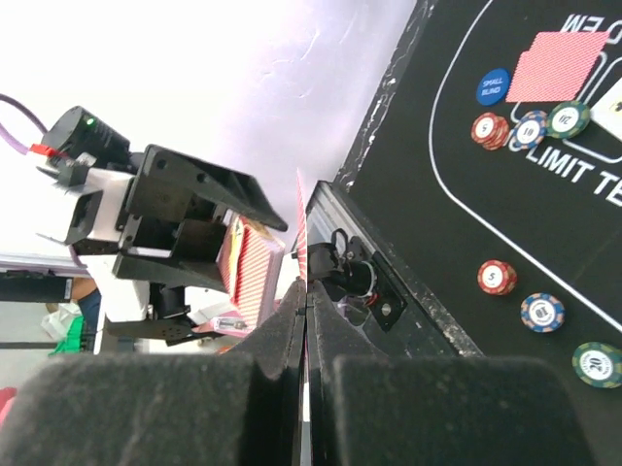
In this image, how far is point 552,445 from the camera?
1.15 inches

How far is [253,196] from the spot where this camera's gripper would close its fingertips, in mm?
213

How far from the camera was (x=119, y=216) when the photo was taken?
1.041 ft

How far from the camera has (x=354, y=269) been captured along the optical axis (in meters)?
0.658

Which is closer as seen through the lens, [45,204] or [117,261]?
[45,204]

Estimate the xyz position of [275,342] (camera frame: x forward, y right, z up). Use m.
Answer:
(0.084, -0.008, -0.023)

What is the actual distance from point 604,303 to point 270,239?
33.6 centimetres

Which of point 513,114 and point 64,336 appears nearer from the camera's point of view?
point 513,114

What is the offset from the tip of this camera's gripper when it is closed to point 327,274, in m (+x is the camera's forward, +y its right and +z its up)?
(0.458, 0.026, -0.040)

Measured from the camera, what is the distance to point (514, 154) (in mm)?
473

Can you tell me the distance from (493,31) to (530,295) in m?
0.367

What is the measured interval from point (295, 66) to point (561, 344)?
633 mm

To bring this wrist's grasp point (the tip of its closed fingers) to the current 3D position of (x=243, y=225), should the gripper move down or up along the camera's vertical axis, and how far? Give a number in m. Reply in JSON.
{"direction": "up", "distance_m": 0.028}

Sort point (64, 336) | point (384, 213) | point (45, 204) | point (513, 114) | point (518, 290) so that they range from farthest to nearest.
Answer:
point (64, 336) → point (384, 213) → point (513, 114) → point (518, 290) → point (45, 204)

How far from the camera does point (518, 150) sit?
1.542 feet

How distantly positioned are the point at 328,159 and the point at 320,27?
27.6 centimetres

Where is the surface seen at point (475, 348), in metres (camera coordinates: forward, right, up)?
(0.490, 0.212, -0.144)

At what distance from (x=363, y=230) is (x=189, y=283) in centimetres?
46.2

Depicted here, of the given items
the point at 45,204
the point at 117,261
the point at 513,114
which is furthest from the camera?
the point at 513,114

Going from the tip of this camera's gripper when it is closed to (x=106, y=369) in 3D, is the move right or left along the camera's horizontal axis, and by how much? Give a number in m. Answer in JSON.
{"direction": "left", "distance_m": 0.016}

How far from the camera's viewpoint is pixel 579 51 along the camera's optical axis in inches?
16.52

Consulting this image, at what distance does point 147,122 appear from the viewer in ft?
2.340

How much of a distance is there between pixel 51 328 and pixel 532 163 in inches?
128.79

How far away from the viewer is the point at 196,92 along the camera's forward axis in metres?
0.711

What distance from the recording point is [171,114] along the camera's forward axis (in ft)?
2.358

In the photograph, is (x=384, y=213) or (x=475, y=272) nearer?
(x=475, y=272)

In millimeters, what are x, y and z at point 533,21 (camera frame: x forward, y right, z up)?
(475, 279, 271)
